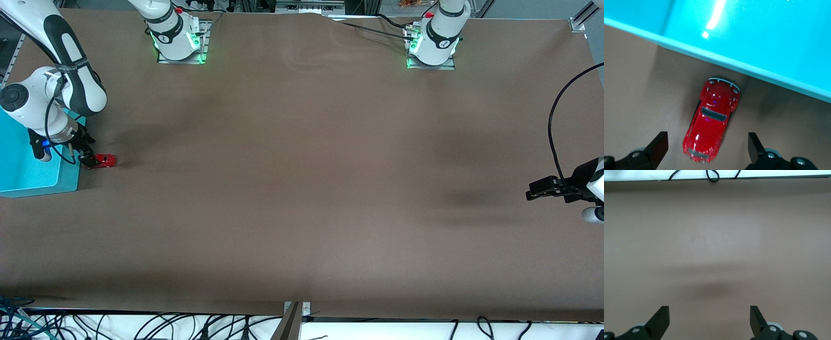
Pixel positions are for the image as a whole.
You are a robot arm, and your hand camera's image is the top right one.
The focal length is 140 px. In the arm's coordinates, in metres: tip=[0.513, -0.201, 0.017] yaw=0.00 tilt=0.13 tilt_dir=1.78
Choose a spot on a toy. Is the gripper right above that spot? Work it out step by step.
Toy: pixel (712, 129)
Spot straight below the gripper: (709, 135)
Error right in the image ≈ 0.004 m
Error up in the image ≈ 0.009 m
Image right, in the arm's axes = (cos(yaw), sin(yaw)) = (cos(0.00), sin(0.00)) = (1.000, 0.000)
Image up, in the arm's axes = (-sin(yaw), cos(yaw)) = (0.000, 1.000)
Move = error right * image right + error up * image up = 0.004 * (1.000, 0.000) + 0.009 * (0.000, 1.000) = (0.004, 0.009) m
Goal = tip + move = (0.513, -0.201) + (0.004, 0.009) = (0.517, -0.192) m
Length of the move = sqrt(0.004^2 + 0.009^2) = 0.010 m
Lined up (within 0.02 m)? 0.010 < 0.02, so yes
